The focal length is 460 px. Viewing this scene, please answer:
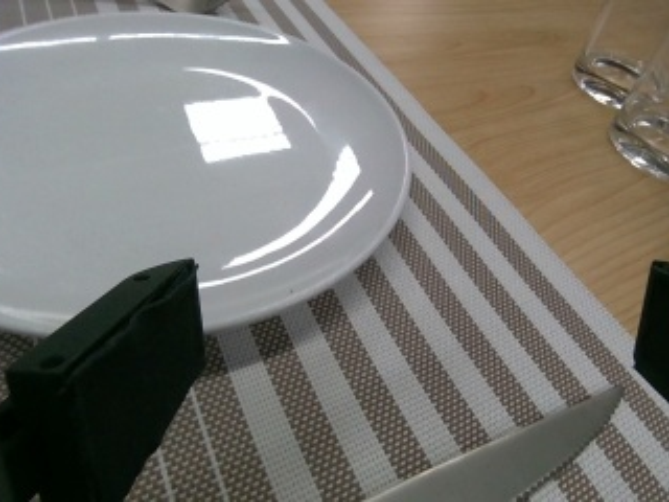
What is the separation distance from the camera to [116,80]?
231mm

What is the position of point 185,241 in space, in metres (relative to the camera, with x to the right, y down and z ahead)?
(-0.056, -0.004, 0.178)

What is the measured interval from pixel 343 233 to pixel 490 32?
0.27 meters

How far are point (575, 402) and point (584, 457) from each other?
0.76 inches

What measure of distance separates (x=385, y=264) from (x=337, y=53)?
17.0 centimetres

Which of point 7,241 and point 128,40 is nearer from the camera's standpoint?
point 7,241

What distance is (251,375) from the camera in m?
0.15

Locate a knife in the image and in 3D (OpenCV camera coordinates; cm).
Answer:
(500, 457), at (5.3, 6.6, 14.0)

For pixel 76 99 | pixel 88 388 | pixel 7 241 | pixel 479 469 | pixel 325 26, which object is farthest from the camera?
pixel 325 26

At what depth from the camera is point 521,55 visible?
0.33 meters

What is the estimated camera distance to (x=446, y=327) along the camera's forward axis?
0.556 feet

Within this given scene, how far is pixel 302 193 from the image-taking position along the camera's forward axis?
0.662ft

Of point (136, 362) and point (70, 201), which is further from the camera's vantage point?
point (70, 201)

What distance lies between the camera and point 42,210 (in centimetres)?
17.8

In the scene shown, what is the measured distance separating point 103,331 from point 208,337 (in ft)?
0.30

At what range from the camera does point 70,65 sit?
0.744 ft

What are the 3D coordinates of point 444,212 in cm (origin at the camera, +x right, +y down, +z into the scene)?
(5.2, -1.8, 21.0)

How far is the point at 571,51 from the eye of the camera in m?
0.35
